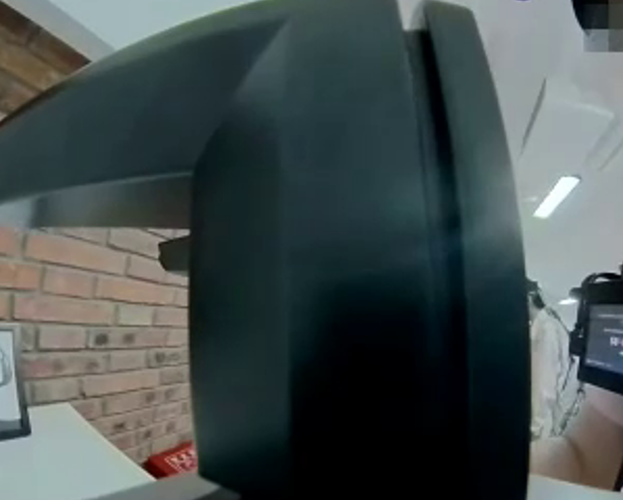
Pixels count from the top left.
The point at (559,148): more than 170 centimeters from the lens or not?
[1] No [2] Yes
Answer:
2
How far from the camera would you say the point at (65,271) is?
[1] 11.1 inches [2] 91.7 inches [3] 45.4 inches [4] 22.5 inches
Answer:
4
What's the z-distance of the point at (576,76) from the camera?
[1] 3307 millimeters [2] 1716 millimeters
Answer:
2
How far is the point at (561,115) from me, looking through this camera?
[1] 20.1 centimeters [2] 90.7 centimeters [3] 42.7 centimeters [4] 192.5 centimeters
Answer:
4
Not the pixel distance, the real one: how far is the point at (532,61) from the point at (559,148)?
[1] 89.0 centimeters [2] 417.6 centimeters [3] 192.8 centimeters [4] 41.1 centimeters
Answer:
1
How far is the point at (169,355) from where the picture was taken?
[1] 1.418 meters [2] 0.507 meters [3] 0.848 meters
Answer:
3
